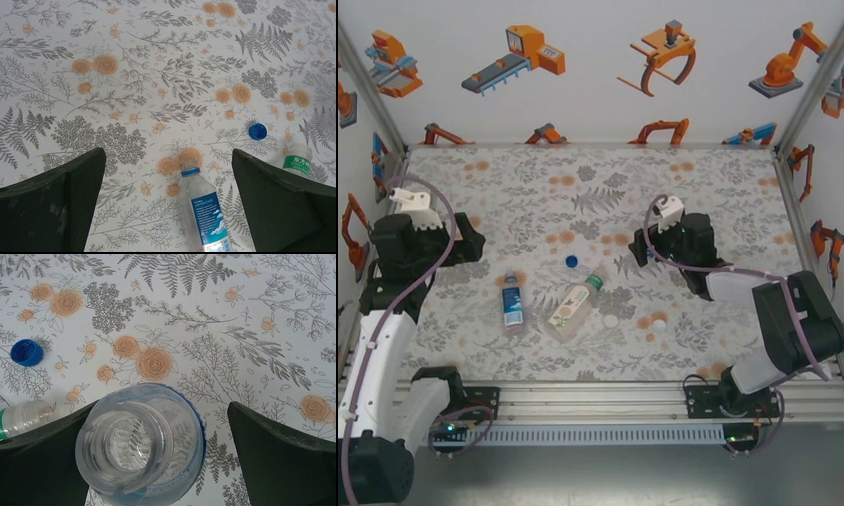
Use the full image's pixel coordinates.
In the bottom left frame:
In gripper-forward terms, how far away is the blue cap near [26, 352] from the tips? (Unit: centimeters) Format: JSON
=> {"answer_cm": 9.8}
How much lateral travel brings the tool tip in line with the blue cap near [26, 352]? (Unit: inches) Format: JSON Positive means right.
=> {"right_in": -6.6}
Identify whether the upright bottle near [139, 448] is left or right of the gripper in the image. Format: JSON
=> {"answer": "left"}
